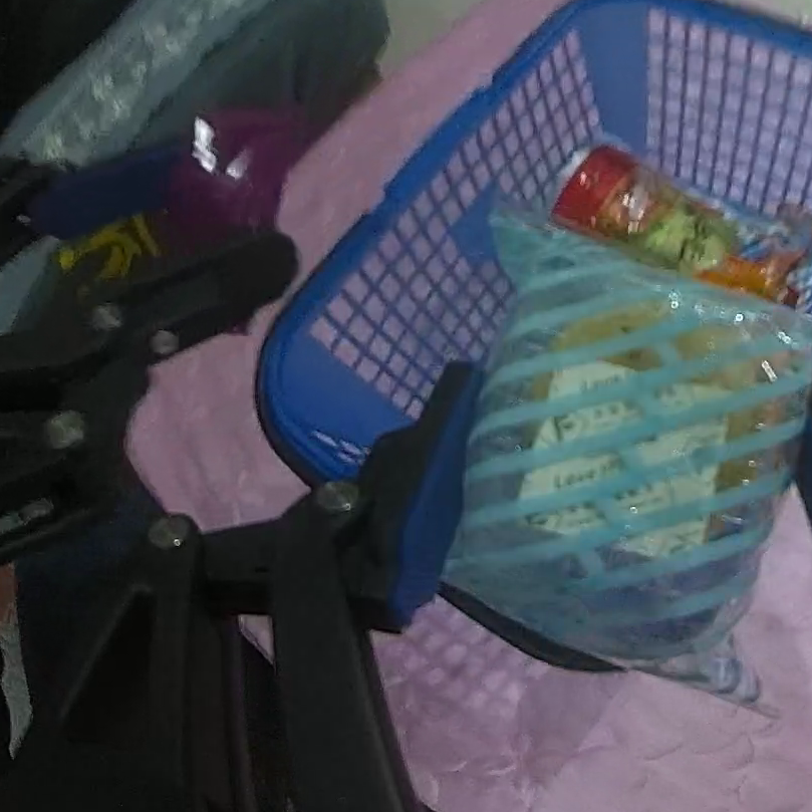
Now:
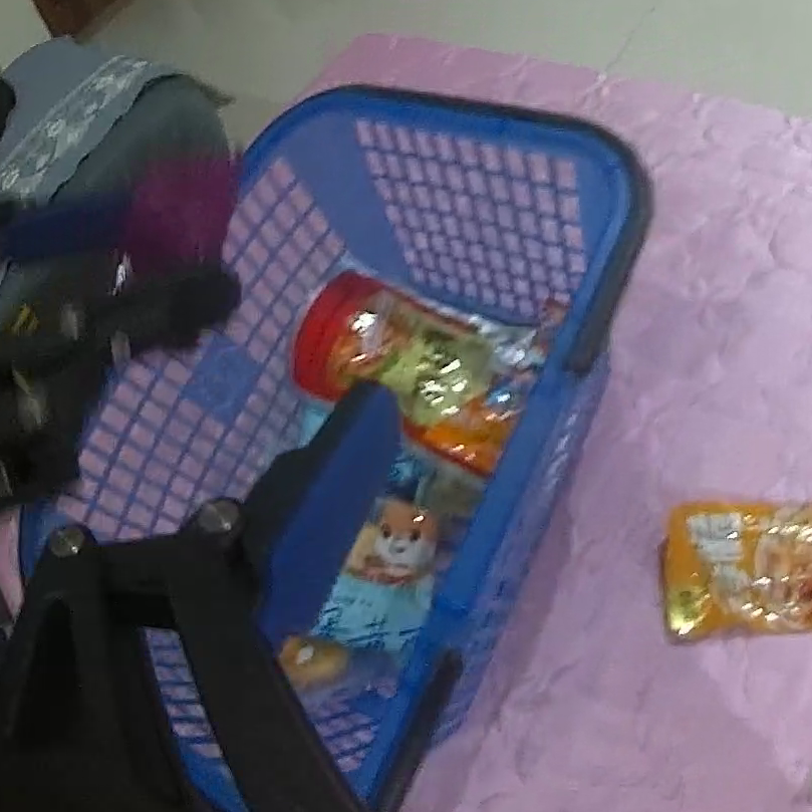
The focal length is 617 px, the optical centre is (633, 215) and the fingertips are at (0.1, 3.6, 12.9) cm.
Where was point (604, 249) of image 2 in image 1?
out of view
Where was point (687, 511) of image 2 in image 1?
out of view
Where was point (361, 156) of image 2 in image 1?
[645, 45]
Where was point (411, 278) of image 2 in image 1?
[643, 161]
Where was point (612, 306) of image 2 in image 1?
out of view
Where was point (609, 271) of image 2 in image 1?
out of view
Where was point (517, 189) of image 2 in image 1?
[794, 96]
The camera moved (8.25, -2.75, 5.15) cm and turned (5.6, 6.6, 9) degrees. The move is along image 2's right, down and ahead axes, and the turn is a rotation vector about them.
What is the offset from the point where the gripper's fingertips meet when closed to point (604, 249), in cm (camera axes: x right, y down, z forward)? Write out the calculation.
Same point in image 1: out of view, so can't triangulate
Estimated depth ≈ 18.5 cm
Right of the camera = (x - centre x) · depth / focal length = (604 - 633) · 18.5 / 617 = -0.9 cm
Down from the camera = (y - centre y) · depth / focal length = (249 - 215) · 18.5 / 617 = 1.0 cm
Offset = (right, down, depth) - fingertips = (-0.9, 1.0, 18.5) - (0.1, 3.6, 12.9) = (-1.0, -2.6, 5.6) cm
Between the fingers? no
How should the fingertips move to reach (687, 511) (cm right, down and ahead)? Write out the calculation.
Same point in image 1: out of view, so can't triangulate
Estimated depth ≈ 23.3 cm
Right of the camera ≈ 2.2 cm
Down from the camera ≈ 12.2 cm
Offset = (right, down, depth) - fingertips = (2.2, 12.2, 23.3) - (0.1, 3.6, 12.9) = (2.1, 8.6, 10.4) cm
Between the fingers? no
